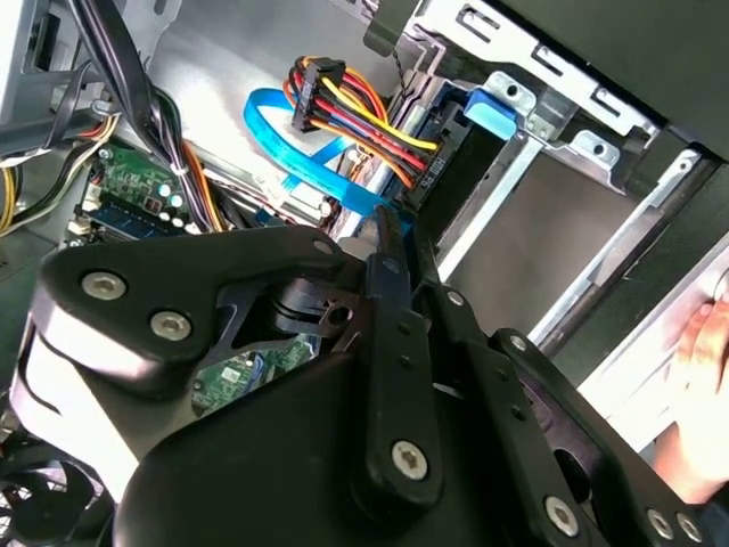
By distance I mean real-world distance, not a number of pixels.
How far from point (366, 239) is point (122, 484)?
93mm

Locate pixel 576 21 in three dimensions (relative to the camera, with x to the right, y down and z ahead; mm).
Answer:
(57, -66, 118)

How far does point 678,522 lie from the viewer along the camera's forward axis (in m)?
0.085

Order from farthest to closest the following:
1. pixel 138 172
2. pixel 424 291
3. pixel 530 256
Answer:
pixel 138 172 > pixel 530 256 > pixel 424 291

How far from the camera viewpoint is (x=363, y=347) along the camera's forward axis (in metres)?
0.090

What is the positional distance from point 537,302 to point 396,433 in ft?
0.538

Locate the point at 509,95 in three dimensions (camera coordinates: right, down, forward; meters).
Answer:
(0.046, -0.055, 0.141)

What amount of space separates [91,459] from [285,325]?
0.053 meters

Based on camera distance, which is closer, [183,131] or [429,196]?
[429,196]

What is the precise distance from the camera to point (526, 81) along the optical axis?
5.57 inches

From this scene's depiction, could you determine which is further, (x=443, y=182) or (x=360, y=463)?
(x=443, y=182)

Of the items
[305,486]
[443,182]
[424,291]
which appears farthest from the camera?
[443,182]

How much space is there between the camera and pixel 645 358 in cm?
37.5

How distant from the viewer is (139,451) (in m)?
0.064

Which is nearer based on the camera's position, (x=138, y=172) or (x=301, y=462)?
(x=301, y=462)

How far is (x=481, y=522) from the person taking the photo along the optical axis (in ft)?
0.230

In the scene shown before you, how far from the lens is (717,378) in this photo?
328mm

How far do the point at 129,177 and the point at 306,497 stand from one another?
0.950 feet

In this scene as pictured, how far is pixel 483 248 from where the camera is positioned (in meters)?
0.297

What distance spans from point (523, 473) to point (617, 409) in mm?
394

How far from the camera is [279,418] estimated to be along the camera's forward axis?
2.85 inches

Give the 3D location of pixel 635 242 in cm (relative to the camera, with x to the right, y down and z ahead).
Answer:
(9.1, -0.9, 15.0)

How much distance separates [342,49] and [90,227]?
0.656 ft
